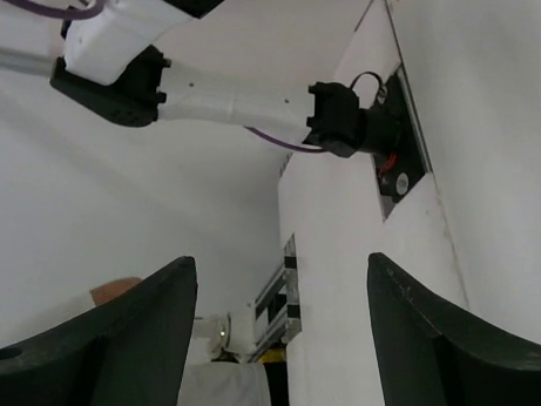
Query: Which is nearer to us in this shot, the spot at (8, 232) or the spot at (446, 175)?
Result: spot at (446, 175)
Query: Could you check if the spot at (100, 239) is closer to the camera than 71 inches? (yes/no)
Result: Yes
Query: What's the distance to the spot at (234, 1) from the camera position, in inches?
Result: 31.3
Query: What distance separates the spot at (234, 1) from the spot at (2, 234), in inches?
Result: 37.2
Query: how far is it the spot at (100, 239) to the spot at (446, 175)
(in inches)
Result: 42.5
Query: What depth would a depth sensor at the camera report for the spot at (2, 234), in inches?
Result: 51.4
